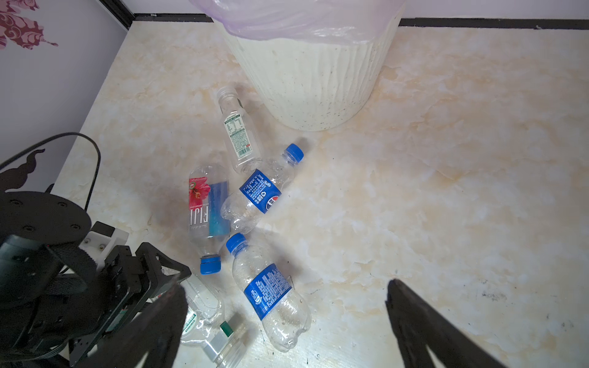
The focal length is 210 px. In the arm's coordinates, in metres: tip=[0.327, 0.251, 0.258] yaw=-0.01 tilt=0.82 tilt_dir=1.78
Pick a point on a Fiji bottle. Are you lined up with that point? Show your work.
Fiji bottle: at (209, 204)
Going straight down, the gripper lands at: (318, 262)
Offset right in the picture ≈ -0.164 m
Offset up in the picture ≈ 0.082 m
Picture right, in the arm's axes = (cos(yaw), sin(yaw)) = (cos(-0.01), sin(-0.01)) = (1.000, -0.010)
Picture up, in the arm's axes = (-sin(yaw), cos(yaw)) = (0.010, 1.000)
Move = offset right × picture right + offset up × picture up = -0.164 × (1.000, -0.010) + 0.082 × (0.010, 1.000) = (-0.163, 0.084) m
Target = tip + move = (0.327, 0.251) + (-0.163, 0.084) = (0.164, 0.335) m
Distance to move = √((-0.163)² + 0.084²) = 0.183 m
Lined up (within 0.02 m)? 0.183 ≥ 0.02, so no
